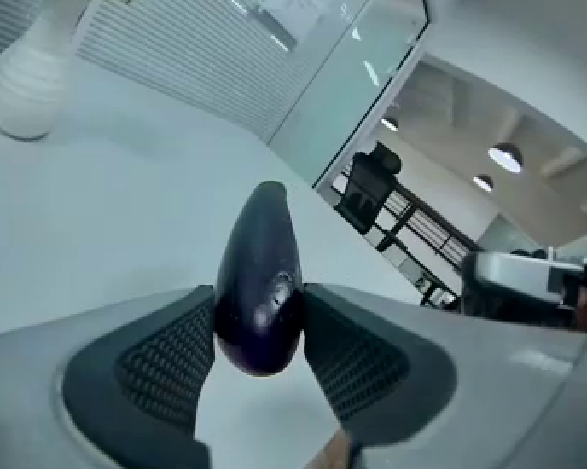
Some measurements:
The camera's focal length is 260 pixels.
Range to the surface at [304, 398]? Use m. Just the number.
0.265
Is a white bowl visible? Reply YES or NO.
NO
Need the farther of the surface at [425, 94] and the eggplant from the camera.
surface at [425, 94]
